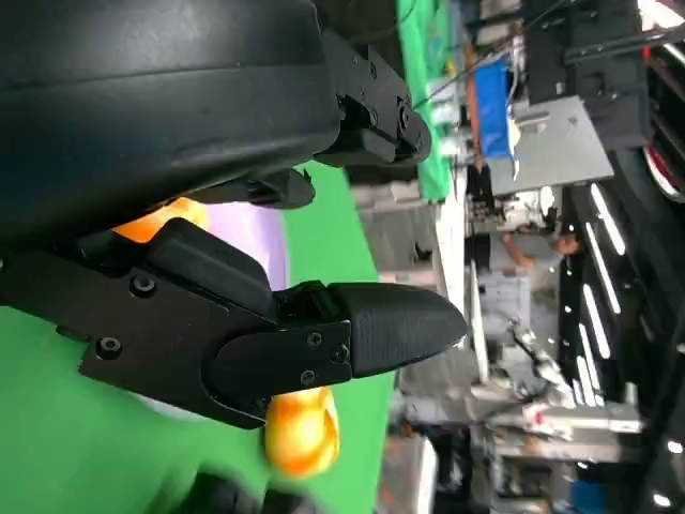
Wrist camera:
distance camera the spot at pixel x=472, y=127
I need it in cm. 107.6 cm
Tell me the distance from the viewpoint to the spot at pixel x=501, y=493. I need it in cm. 277.0 cm
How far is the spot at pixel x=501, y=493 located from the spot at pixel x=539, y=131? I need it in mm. 2413 mm
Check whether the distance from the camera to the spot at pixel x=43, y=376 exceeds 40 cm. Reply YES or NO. NO
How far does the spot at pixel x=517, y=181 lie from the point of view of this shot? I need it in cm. 133.9 cm
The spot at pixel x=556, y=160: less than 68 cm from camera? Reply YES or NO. NO
